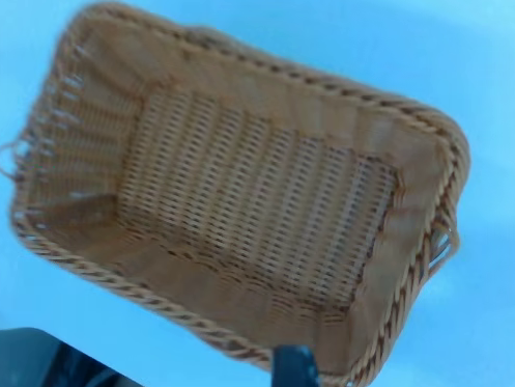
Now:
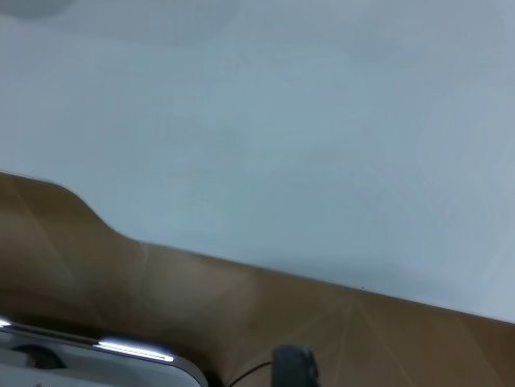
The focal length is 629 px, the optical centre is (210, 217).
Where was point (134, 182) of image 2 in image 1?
out of view
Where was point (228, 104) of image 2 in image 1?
out of view
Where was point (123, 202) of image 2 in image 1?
out of view
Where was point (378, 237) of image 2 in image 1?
out of view
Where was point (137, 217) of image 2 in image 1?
out of view
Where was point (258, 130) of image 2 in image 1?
out of view
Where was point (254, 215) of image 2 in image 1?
out of view
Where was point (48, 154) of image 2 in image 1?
out of view
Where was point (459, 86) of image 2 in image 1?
out of view
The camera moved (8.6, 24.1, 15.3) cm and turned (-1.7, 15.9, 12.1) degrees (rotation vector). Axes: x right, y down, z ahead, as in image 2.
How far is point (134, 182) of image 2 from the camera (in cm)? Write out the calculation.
In image 1: out of view, so can't triangulate
Depth ≈ 39.6 cm
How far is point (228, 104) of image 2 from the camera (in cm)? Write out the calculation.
In image 1: out of view, so can't triangulate
Depth ≈ 39.3 cm
